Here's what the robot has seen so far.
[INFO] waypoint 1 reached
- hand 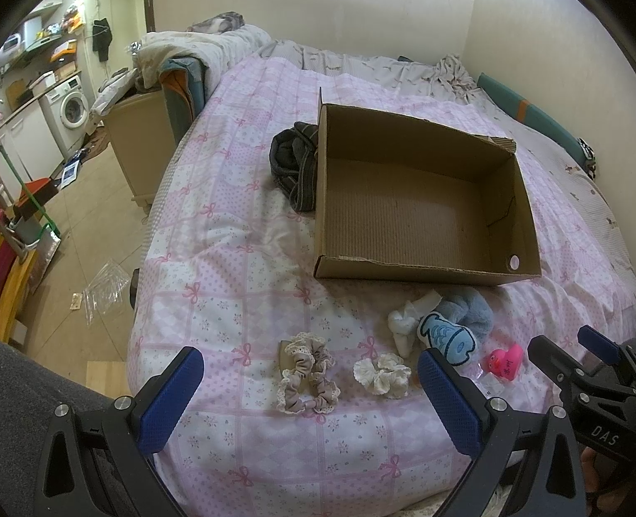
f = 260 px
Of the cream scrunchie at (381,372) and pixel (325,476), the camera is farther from the cream scrunchie at (381,372).
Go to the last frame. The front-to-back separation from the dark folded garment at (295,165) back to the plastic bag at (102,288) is 39.1 centimeters.
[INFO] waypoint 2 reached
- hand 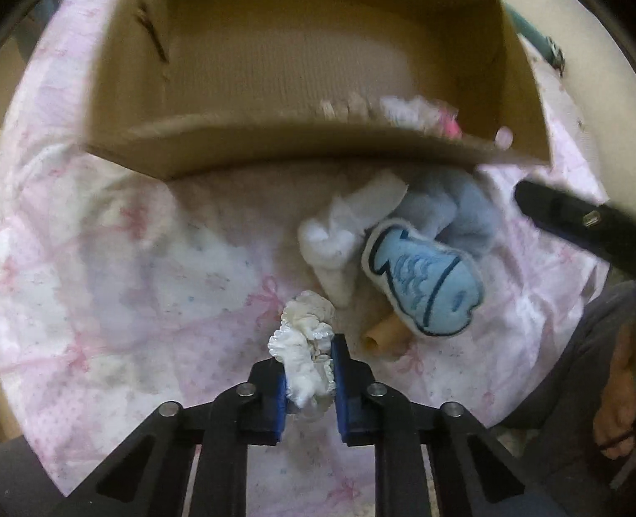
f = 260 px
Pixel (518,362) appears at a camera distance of 16.3 centimeters.
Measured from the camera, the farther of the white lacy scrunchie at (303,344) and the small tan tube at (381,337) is the small tan tube.
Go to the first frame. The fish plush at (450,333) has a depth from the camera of 20.7 centimeters.
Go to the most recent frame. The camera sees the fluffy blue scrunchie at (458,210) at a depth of 12.9 centimeters.
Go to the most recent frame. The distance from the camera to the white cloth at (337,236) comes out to 12.2 centimeters.
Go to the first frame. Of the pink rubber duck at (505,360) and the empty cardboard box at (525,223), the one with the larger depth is the empty cardboard box.
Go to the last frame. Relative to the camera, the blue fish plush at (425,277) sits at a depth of 10.2 centimeters.
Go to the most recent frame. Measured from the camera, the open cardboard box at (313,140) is 10.3 centimeters away.
